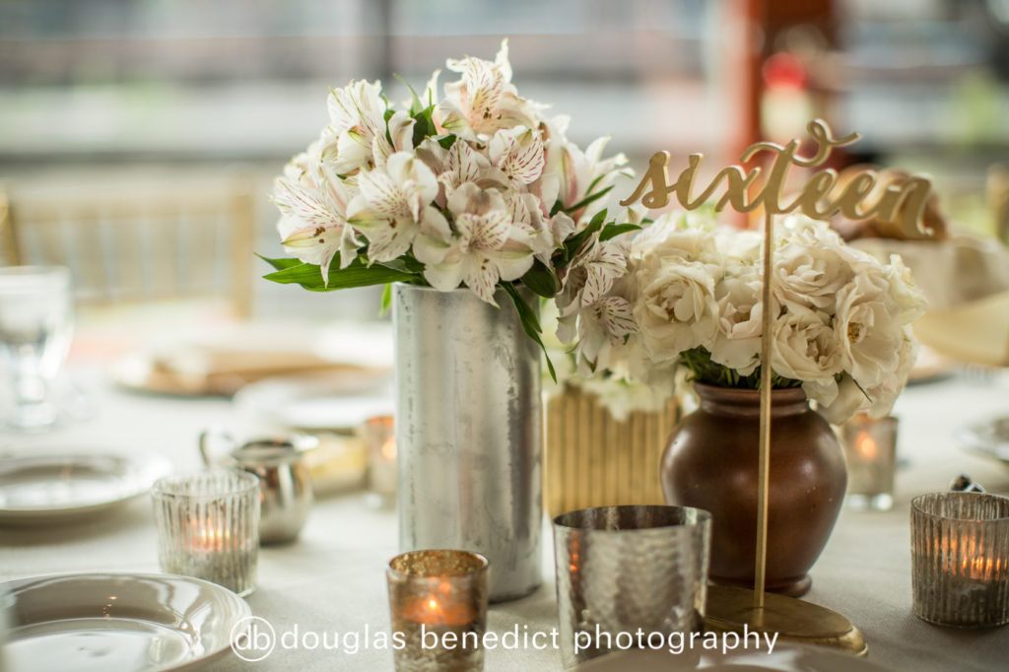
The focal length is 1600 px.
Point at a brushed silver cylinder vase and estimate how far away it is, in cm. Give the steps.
Position in the image: (468, 433)
Edge pixels: (447, 294), (496, 599)
Apparent span = √((496 − 447)² + (599 − 294)²) = 309 px
Physical span ≈ 19.3 cm
Distance = focal length × physical span ÷ apparent span = 1600 × 19.3 ÷ 309 = 99.9 cm
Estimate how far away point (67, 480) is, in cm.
122.9
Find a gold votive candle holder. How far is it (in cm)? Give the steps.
Position in the image: (209, 527)
Edge pixels: (185, 474), (240, 594)
Apparent span = √((240 − 185)² + (594 − 474)²) = 132 px
Physical span ≈ 8.3 cm
Distance = focal length × physical span ÷ apparent span = 1600 × 8.3 ÷ 132 = 100.6 cm
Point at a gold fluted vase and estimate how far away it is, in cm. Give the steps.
Position in the image: (602, 453)
Edge pixels: (544, 460), (665, 445)
Apparent span = √((665 − 544)² + (460 − 445)²) = 122 px
Physical span ≈ 8.6 cm
Distance = focal length × physical span ÷ apparent span = 1600 × 8.6 ÷ 122 = 112.8 cm
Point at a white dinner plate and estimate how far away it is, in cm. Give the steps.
Position in the image: (315, 402)
Edge pixels: (235, 400), (391, 402)
Apparent span = √((391 − 235)² + (402 − 400)²) = 156 px
Physical span ≈ 14.1 cm
Distance = focal length × physical span ÷ apparent span = 1600 × 14.1 ÷ 156 = 144.6 cm
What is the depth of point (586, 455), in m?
1.13
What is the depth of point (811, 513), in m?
0.97
